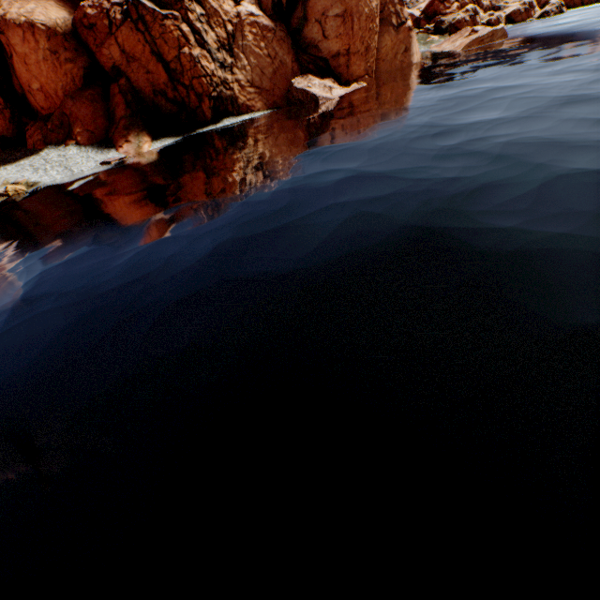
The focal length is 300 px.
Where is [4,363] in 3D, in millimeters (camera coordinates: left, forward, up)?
(10607, 10758, -2269)

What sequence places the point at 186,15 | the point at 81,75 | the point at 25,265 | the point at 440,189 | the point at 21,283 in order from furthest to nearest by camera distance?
1. the point at 81,75
2. the point at 186,15
3. the point at 25,265
4. the point at 21,283
5. the point at 440,189

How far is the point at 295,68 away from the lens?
40.0 meters

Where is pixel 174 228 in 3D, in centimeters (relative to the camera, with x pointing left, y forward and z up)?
(705, 1691, 404)

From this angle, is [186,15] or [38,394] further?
[186,15]

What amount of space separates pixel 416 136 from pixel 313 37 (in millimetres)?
32429

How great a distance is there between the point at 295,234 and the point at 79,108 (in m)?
41.6

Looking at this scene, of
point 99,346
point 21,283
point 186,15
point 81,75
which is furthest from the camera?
point 81,75

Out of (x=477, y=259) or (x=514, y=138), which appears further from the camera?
(x=514, y=138)

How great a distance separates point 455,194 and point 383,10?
45.2 meters

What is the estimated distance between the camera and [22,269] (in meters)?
16.6

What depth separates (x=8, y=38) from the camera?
36.6 m

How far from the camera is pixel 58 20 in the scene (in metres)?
35.2

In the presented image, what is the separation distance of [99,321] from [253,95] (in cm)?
3960

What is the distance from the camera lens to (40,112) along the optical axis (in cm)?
4216

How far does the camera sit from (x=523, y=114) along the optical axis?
1994 cm

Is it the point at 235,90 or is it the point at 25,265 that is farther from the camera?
the point at 235,90

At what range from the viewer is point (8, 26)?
3588 cm

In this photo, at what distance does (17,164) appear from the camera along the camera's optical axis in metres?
36.6

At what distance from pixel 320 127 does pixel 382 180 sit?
49.5 ft

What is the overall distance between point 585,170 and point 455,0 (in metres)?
78.6

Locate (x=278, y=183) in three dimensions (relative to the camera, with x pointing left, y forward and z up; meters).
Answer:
(1.34, 19.08, 7.42)

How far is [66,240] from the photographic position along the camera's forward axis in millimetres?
18672
